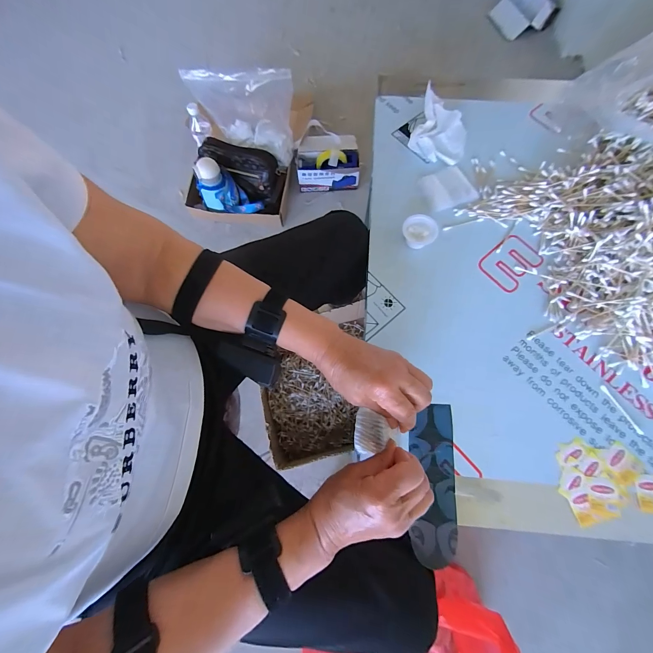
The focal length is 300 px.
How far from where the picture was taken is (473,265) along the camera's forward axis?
476mm

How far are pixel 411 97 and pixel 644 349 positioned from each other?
57.8 centimetres

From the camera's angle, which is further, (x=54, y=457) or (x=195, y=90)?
(x=195, y=90)

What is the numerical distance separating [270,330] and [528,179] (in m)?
0.518

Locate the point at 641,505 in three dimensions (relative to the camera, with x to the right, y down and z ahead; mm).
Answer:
(401, 228, 376)

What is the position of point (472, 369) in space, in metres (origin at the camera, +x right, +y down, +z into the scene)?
(0.218, 0.064, 0.440)

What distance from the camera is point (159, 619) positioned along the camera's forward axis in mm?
218

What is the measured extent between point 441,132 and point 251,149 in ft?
2.087

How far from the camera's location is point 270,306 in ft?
0.995

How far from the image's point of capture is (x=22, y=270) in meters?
0.148

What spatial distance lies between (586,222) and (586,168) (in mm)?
98

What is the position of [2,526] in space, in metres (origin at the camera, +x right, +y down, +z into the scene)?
(-0.149, 0.092, 0.136)

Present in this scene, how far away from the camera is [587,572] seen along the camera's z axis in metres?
0.720

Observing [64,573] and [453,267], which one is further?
[453,267]

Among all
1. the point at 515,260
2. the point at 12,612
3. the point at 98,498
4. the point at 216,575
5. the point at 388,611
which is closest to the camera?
the point at 12,612

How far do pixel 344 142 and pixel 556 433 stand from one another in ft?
3.317

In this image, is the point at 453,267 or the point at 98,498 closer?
the point at 98,498

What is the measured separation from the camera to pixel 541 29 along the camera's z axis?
120.3cm

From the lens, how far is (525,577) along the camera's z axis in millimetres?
725

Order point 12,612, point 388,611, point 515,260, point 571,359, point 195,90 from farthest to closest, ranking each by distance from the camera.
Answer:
point 195,90
point 515,260
point 571,359
point 388,611
point 12,612

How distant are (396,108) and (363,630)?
79.4 centimetres

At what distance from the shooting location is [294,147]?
103.9cm

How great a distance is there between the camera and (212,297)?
29.1 centimetres
